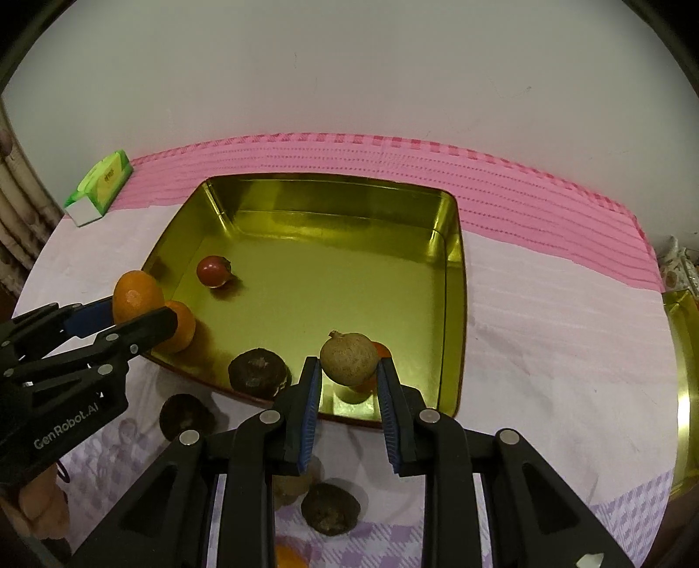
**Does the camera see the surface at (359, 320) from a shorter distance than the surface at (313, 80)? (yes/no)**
Yes.

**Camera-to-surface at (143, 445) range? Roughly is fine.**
About 15 cm from the camera.

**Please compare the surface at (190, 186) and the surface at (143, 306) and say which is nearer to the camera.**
Going with the surface at (143, 306).

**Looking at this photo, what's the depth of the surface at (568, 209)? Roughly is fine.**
About 25 cm from the camera.

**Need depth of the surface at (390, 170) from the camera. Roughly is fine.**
28 cm.

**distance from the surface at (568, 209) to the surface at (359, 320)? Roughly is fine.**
I'd say 31 cm.

